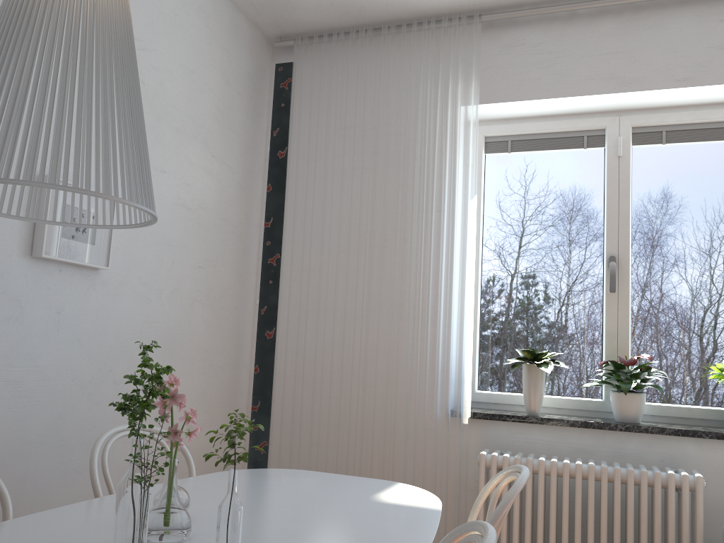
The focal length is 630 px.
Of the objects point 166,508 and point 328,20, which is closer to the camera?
point 166,508

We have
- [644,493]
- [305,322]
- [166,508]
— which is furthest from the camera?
[305,322]

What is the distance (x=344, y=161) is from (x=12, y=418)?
6.35 feet

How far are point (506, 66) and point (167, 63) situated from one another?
1.62 metres

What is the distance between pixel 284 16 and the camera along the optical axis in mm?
3280

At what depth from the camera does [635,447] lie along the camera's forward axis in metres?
2.72

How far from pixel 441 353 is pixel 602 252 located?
953 mm

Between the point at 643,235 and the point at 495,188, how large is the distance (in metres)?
0.76

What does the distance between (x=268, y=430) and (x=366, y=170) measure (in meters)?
1.46

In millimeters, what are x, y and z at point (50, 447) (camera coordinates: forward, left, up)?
(2129, 1058, -562)

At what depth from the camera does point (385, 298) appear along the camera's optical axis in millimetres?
3097

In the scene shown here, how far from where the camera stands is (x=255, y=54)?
11.2 ft

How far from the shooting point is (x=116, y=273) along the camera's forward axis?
2.42 m

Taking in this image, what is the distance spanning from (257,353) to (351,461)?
2.58 feet

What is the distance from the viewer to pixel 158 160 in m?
2.64

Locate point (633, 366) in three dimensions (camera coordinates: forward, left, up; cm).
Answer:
(299, -130, -40)

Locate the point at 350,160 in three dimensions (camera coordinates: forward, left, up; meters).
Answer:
(3.26, 0.06, 0.63)

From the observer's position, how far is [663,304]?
2.98 m

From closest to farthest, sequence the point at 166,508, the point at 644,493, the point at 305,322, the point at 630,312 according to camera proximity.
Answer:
the point at 166,508
the point at 644,493
the point at 630,312
the point at 305,322

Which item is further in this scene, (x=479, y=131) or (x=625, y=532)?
(x=479, y=131)

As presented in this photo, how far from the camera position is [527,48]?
3088mm

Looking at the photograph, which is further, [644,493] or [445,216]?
[445,216]

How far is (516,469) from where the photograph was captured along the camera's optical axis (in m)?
1.65
